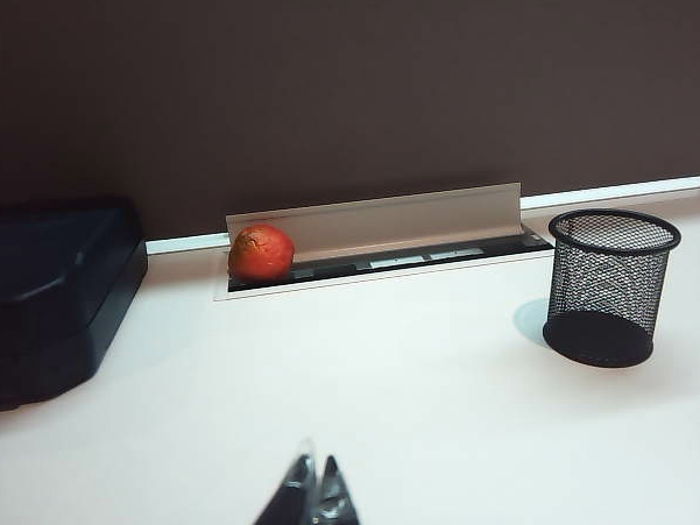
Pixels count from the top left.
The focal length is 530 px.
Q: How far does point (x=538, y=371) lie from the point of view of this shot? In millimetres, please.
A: Approx. 399 mm
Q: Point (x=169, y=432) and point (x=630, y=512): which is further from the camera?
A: Point (x=169, y=432)
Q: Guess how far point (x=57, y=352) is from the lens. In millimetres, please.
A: Approx. 406 mm
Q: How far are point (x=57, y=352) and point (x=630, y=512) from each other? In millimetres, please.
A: Approx. 397 mm
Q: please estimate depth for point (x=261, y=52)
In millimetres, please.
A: Approx. 588 mm
